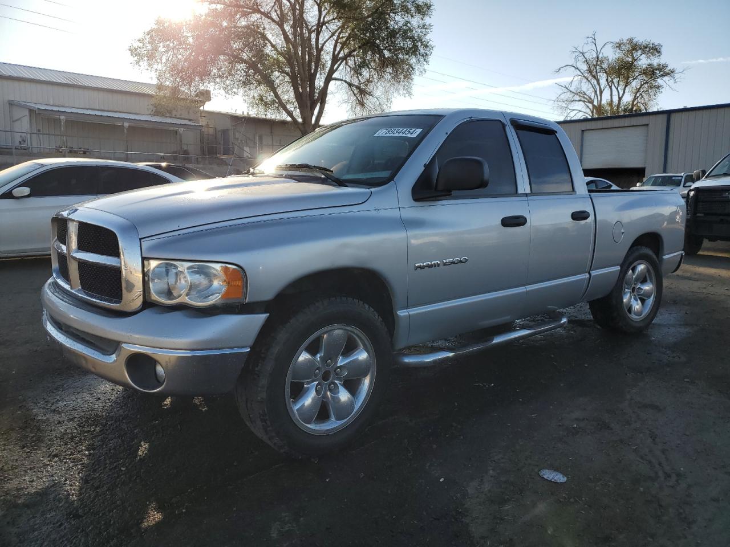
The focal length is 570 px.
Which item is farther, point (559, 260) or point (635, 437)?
point (559, 260)

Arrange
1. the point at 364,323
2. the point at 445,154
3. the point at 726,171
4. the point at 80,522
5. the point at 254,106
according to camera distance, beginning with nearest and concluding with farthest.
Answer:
1. the point at 80,522
2. the point at 364,323
3. the point at 445,154
4. the point at 726,171
5. the point at 254,106

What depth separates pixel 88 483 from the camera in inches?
109

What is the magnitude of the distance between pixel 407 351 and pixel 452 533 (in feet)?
8.17

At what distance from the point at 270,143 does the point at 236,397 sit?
40.9 m

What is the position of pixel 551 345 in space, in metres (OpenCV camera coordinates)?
(1.67, 0.65, 5.11)

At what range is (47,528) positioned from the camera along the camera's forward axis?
2412mm

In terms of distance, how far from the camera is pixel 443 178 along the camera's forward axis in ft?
10.7

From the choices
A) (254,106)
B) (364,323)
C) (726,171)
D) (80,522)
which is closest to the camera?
(80,522)

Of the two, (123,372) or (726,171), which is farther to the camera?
(726,171)

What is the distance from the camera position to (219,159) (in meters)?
34.4

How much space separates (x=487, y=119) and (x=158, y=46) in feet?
83.5

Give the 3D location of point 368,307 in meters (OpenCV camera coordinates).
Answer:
(0.02, 0.19, 3.07)

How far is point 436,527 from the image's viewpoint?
2.44 metres

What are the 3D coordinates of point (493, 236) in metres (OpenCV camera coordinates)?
(0.83, -0.24, 3.68)

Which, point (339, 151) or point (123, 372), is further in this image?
point (339, 151)

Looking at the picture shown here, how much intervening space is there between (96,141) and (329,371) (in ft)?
117

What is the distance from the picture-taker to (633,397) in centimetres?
389

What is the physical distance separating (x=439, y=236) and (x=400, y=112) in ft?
3.99

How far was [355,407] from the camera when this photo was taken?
310 cm

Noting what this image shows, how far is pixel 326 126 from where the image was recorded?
451 cm

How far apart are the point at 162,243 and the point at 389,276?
1196 mm

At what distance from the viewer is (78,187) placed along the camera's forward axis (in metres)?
8.39
